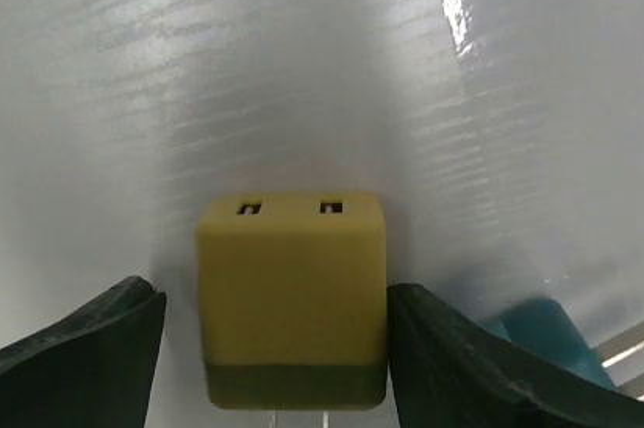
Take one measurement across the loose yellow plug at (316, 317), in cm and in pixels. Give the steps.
True size ≈ 3.9 cm
Edges: (199, 320), (386, 316)
Apparent size = √((386 - 199)² + (320 - 316)²) = 187 px
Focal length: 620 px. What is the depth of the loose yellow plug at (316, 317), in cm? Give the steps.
Depth = focal length × true size / apparent size = 620 × 3.9 / 187 = 12.9 cm
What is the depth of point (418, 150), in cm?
14.1
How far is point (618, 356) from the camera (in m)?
0.152
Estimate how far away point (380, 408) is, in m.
0.165
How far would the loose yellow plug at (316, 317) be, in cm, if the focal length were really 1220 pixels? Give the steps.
Depth = focal length × true size / apparent size = 1220 × 3.9 / 187 = 25.4 cm
